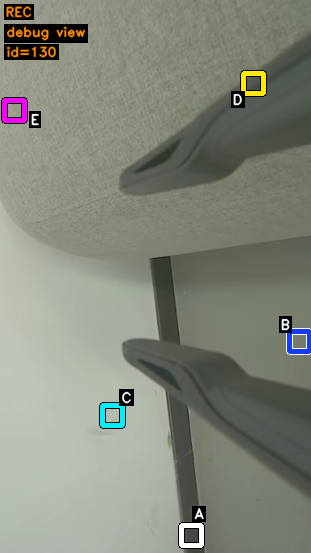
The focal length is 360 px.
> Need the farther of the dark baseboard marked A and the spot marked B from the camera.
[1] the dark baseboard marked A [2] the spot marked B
1
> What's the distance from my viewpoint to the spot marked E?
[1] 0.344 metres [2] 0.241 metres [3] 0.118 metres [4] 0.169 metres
2
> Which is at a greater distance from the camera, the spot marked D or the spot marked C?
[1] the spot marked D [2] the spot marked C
2
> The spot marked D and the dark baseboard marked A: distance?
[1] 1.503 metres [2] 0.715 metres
2
